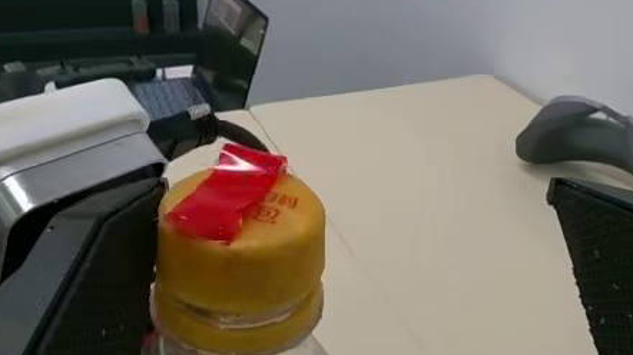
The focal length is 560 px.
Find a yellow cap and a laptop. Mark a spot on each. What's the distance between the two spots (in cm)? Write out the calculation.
Yellow cap: at (245, 297), depth ≈ 8.6 cm
Laptop: at (206, 79), depth ≈ 95.6 cm
Difference in the image plane ≈ 21.6 cm
Depth difference = 95.6 - 8.6 = 87.0 cm
Distance = √(difference in the image plane² + depth difference²) = √(21.6² + 87.0²) = 89.6 cm
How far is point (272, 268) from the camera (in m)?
0.085
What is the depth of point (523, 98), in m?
0.793
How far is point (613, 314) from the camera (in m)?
0.084
